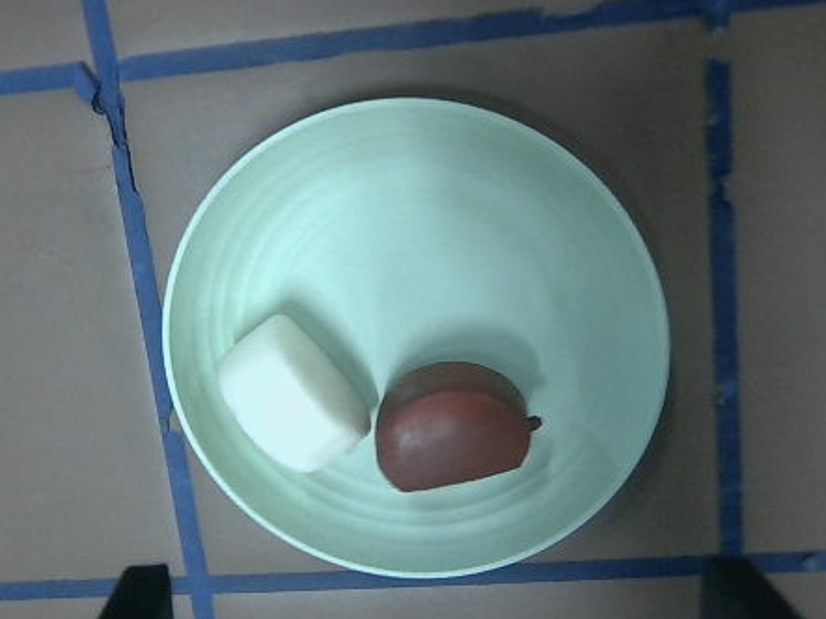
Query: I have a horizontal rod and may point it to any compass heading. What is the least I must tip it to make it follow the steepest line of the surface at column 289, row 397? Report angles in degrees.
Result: 23
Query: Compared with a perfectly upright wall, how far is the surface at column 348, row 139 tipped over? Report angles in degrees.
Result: 52
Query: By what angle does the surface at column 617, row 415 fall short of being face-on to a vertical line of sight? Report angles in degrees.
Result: 37
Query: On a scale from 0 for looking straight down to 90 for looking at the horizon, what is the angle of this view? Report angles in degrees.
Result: 17
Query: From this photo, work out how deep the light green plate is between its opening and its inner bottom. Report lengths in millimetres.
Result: 22
